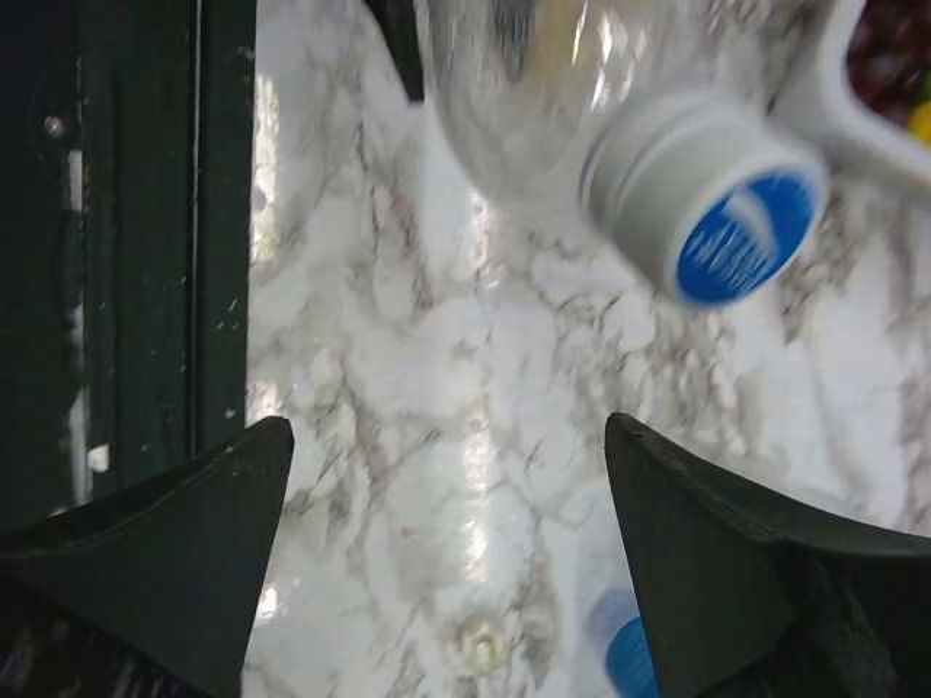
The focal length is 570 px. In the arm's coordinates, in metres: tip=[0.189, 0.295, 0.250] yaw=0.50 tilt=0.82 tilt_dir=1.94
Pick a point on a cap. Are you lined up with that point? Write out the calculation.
Cap: pixel (706, 197)
Spot straight below the gripper: (409, 362)
Error right in the picture ≈ 0.032 m
Error up in the picture ≈ 0.045 m
Picture right, in the arm's axes = (cos(yaw), sin(yaw)) = (cos(0.50), sin(0.50)) = (0.878, 0.479)
Picture up, in the arm's axes = (-sin(yaw), cos(yaw)) = (-0.479, 0.878)
Move = error right × picture right + error up × picture up = 0.032 × (0.878, 0.479) + 0.045 × (-0.479, 0.878) = (0.007, 0.055) m
New position = tip + move = (0.189, 0.295) + (0.007, 0.055) = (0.196, 0.350) m
Length of the move = √(0.007² + 0.055²) = 0.055 m
Lined up (within 0.02 m)? 0.055 ≥ 0.02, so no
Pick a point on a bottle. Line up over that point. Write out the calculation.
Bottle: pixel (618, 646)
Spot straight below the gripper: (409, 362)
Error right in the picture ≈ 0.127 m
Error up in the picture ≈ -0.178 m
Picture right, in the arm's axes = (cos(yaw), sin(yaw)) = (cos(0.50), sin(0.50)) = (0.878, 0.479)
Picture up, in the arm's axes = (-sin(yaw), cos(yaw)) = (-0.479, 0.878)
Move = error right × picture right + error up × picture up = 0.127 × (0.878, 0.479) + (-0.178) × (-0.479, 0.878) = (0.197, -0.095) m
New position = tip + move = (0.189, 0.295) + (0.197, -0.095) = (0.386, 0.200) m
Length of the move = √(0.197² + (-0.095)²) = 0.219 m
Already lined up (within 0.02 m)? 0.219 ≥ 0.02, so no
